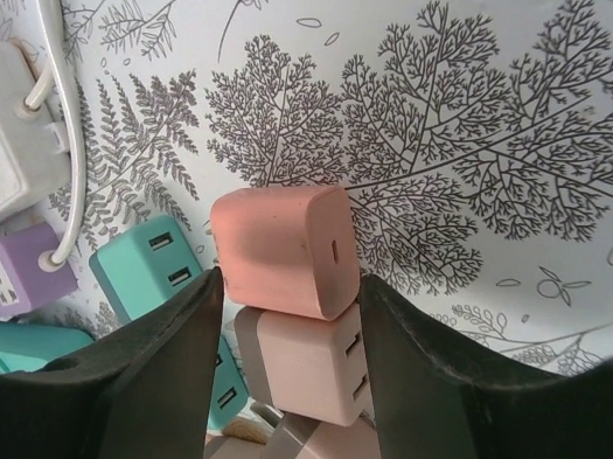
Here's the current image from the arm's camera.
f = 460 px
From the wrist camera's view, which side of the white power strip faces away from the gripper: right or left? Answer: left
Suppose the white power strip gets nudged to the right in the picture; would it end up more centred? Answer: yes
